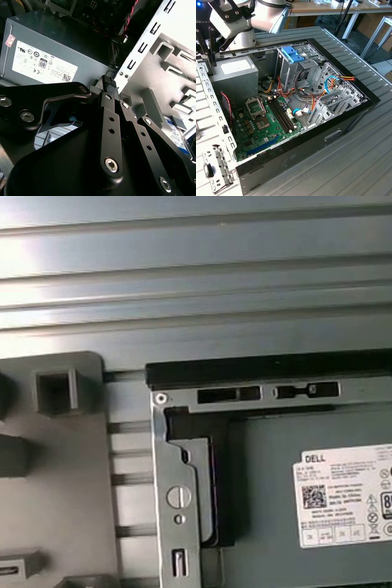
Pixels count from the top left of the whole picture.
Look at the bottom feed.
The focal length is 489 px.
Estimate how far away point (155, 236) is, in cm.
38.0
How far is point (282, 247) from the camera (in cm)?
38.0
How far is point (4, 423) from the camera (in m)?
0.365
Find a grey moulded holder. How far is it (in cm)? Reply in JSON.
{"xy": [59, 499], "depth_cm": 36.5}
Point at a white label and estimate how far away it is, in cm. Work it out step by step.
Location: (366, 499)
Endpoints: (377, 446), (386, 540)
Size in the image = √((386 - 377)² + (540 - 446)²) = 94 px
Actual size ≈ 4.2 cm
Depth = focal length · actual size / size in the image = 489 · 4.2 / 94 = 21.8 cm
